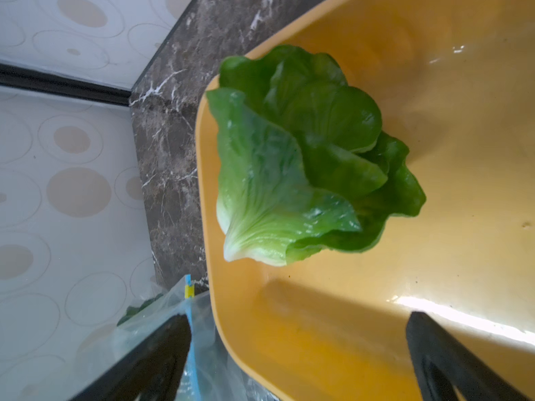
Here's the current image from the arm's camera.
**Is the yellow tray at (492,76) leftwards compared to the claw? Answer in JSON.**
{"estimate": false}

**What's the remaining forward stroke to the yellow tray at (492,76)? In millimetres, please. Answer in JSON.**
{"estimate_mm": 90}

